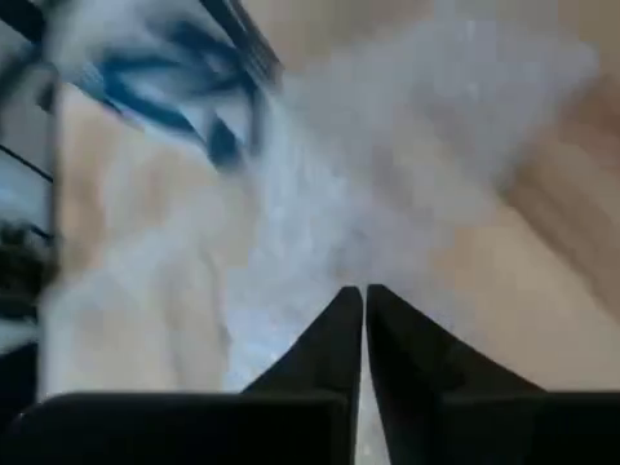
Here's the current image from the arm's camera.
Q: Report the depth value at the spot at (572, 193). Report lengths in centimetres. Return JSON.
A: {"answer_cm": 15.1}
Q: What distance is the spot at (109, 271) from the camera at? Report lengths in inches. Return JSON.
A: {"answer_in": 11.7}
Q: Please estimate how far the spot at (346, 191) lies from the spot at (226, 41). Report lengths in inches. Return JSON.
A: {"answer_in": 3.4}
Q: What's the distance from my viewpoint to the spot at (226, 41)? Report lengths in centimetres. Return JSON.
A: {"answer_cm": 18.6}
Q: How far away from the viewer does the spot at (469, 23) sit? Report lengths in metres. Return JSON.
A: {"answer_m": 0.207}
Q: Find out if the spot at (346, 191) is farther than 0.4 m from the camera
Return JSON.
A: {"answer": false}
